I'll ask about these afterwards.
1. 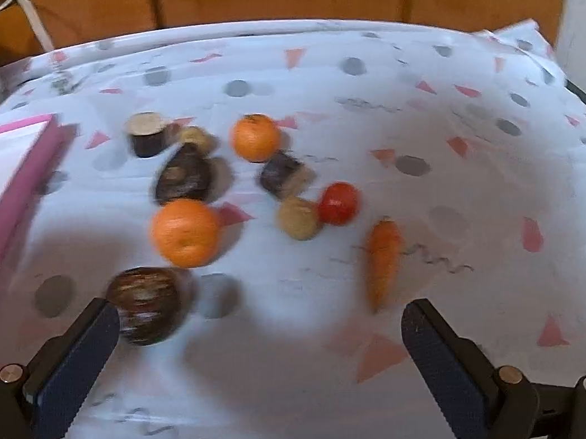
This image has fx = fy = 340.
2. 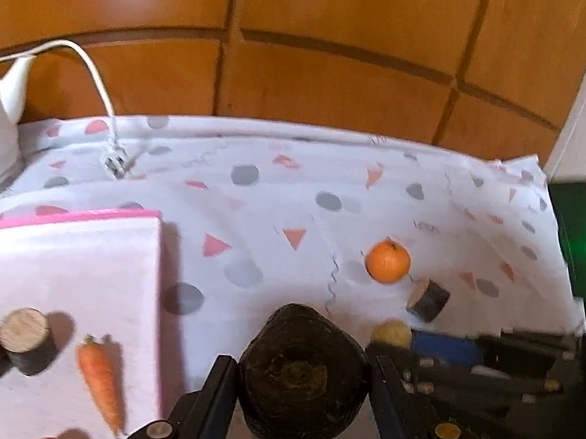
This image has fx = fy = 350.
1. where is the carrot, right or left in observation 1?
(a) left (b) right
b
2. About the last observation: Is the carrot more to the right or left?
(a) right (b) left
b
